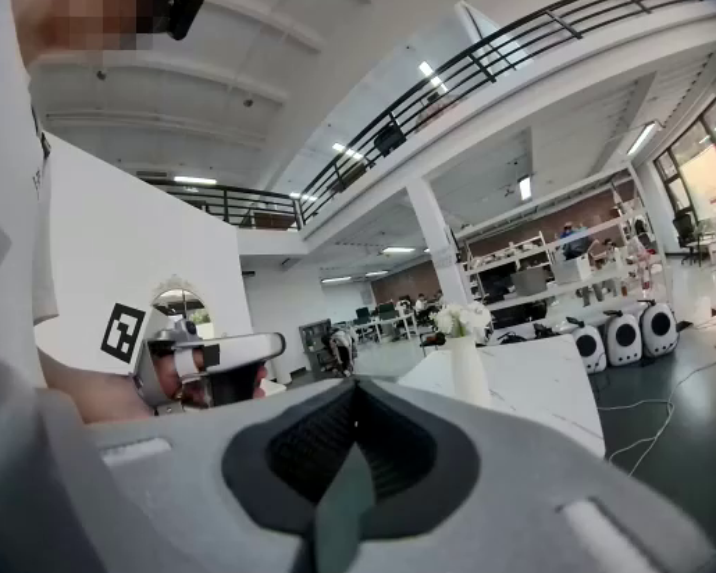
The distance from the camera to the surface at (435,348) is 4.37 m.
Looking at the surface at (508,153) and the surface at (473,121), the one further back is the surface at (508,153).
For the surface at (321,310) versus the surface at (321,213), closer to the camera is the surface at (321,213).
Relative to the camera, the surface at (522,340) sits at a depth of 1.67 m.
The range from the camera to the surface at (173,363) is 0.16 m.
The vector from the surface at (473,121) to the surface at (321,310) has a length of 4.82 m.
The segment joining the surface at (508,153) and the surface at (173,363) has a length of 3.81 m.
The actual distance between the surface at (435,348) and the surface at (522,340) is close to 2.84 m.
